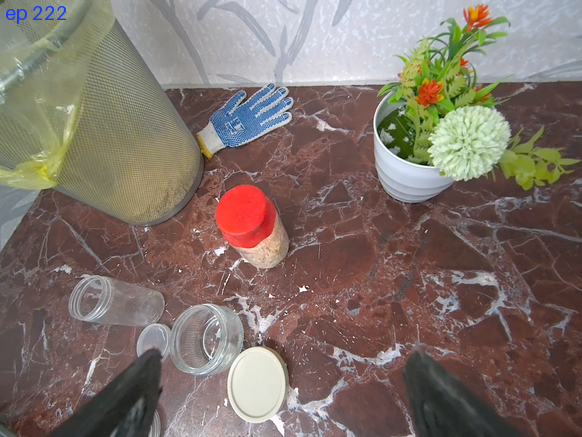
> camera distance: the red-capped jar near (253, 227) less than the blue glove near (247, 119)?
yes
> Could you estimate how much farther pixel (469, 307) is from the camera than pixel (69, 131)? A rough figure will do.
56 mm
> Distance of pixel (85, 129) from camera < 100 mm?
no
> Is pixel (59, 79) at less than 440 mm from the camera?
yes
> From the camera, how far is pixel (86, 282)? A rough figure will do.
314 mm
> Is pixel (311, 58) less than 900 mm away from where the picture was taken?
yes
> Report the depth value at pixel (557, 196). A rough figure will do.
350 mm
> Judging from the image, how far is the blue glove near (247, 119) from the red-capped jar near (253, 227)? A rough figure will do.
326 mm
